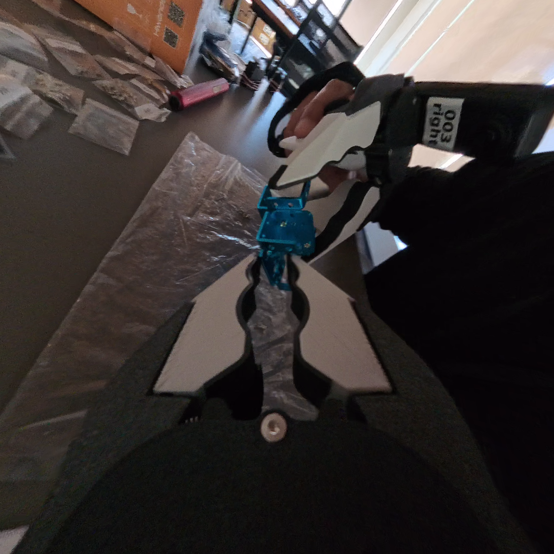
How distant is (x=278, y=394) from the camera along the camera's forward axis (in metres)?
0.175

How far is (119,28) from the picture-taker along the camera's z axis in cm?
29.1

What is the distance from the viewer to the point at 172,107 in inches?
11.06

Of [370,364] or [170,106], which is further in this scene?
[170,106]

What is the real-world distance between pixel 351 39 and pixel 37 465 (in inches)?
98.64

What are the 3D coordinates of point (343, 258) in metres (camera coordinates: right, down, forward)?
(0.100, -0.028, 0.350)

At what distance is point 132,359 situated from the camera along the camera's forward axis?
0.071 metres

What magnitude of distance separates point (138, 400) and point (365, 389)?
0.198ft

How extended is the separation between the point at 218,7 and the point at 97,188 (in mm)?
539

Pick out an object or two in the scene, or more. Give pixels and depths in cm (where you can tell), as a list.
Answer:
- clear plastic sheet (168, 239)
- orange box (155, 27): 29.3 cm

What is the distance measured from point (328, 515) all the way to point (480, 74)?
3705 mm

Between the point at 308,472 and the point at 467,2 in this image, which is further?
the point at 467,2

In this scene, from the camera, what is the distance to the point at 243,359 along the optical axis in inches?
2.79

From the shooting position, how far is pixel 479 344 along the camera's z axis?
23.3 centimetres

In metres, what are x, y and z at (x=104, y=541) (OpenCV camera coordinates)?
(-0.028, 0.043, 0.037)

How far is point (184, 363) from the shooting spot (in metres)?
0.070

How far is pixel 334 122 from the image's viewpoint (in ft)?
0.466

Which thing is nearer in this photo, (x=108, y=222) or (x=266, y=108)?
(x=108, y=222)
